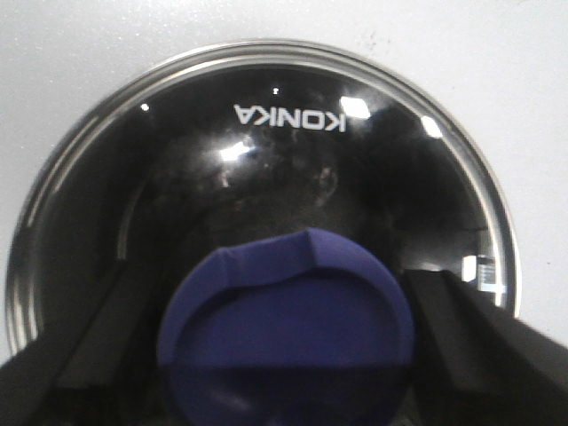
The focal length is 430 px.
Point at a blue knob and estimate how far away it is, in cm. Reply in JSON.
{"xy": [288, 329], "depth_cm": 9.3}
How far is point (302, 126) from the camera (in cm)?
14.3
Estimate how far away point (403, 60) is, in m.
0.24
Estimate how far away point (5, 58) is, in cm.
22.1
